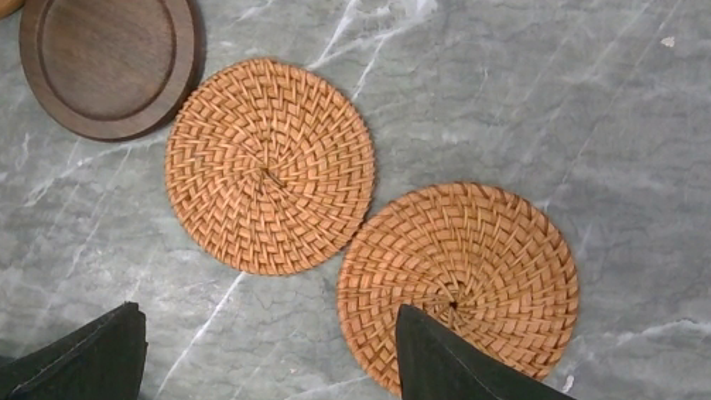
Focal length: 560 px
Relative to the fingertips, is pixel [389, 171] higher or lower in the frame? higher
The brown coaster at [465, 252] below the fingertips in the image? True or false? false
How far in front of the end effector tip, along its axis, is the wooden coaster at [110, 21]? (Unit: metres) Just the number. 0.163
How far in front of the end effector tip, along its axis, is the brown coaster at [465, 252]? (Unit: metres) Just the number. 0.077
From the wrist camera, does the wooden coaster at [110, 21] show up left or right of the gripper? left
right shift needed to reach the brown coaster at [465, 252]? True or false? true
